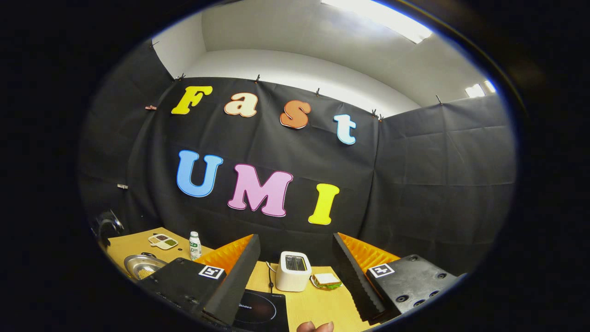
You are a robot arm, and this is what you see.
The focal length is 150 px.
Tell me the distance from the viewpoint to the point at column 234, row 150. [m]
about 0.918 meters
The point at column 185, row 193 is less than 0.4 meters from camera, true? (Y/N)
N
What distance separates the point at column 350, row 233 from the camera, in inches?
about 37.7 inches
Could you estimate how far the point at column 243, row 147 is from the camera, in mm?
about 936 millimeters
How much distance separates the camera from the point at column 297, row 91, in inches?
about 43.5 inches
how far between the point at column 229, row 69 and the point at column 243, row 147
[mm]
about 1052 millimeters
